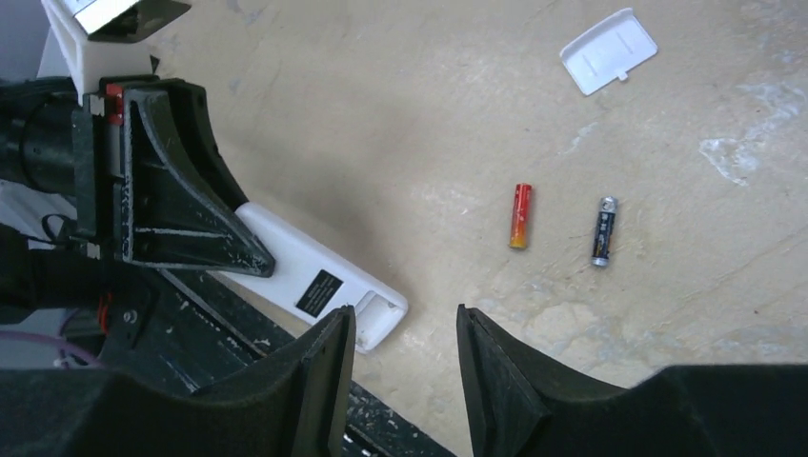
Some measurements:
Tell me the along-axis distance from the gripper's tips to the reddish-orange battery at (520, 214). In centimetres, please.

It's 11.2 cm.

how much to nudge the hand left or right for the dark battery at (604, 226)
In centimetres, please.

About 11.8 cm to the right.

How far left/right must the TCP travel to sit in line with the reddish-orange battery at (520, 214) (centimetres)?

7.3 cm to the right, approximately.

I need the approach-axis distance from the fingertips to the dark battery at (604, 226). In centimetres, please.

9.1 cm along the approach axis.

